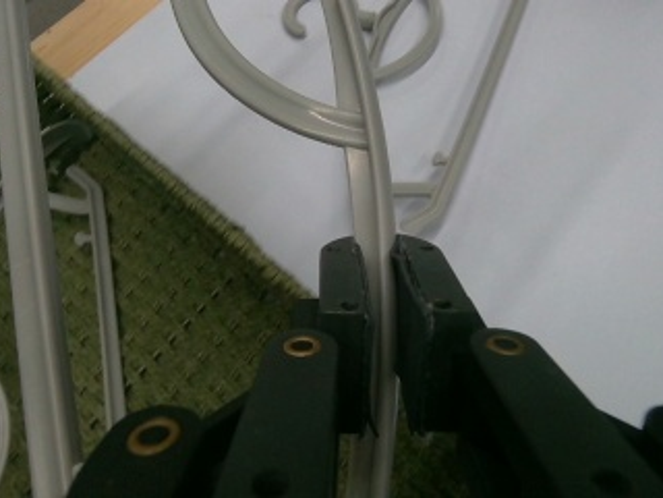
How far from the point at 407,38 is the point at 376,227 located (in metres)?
0.32

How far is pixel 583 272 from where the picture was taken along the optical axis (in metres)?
0.28

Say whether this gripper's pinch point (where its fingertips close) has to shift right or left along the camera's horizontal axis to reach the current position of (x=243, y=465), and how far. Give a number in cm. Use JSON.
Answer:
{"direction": "left", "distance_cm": 2.0}

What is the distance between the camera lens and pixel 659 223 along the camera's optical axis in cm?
28.7

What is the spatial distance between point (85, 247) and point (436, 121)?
0.26 metres

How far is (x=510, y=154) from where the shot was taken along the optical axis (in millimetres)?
315

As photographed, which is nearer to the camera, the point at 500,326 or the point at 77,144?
the point at 500,326

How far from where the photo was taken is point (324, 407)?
0.06 metres

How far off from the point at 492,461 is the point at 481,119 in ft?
0.99

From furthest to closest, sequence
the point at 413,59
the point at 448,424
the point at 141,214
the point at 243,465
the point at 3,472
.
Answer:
1. the point at 413,59
2. the point at 141,214
3. the point at 3,472
4. the point at 448,424
5. the point at 243,465

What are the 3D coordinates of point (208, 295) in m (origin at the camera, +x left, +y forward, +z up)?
(0.079, 0.286, -0.030)

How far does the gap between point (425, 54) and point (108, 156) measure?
0.840 feet

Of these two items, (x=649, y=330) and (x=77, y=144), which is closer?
(x=649, y=330)

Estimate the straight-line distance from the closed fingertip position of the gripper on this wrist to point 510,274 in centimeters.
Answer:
19.8

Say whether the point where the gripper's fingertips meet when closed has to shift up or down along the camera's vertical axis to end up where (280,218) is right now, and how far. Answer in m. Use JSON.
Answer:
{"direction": "up", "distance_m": 0.027}

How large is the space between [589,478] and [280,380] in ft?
0.13

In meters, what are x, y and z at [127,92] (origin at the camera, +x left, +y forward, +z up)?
(0.167, 0.364, 0.128)

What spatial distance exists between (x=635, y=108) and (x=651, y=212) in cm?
8.4

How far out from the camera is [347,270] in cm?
9.0

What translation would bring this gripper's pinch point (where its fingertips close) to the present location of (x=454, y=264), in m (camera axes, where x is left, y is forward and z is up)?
(-0.069, 0.174, -0.003)

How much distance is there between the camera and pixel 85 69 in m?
0.38

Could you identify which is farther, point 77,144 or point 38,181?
point 77,144

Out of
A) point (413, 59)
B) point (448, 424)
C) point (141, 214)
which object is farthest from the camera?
point (413, 59)

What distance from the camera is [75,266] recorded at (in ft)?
0.99

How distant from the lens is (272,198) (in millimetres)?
315

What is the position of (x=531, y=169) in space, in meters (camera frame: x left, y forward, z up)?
(-0.138, 0.309, 0.055)

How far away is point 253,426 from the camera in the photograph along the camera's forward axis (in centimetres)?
5.6
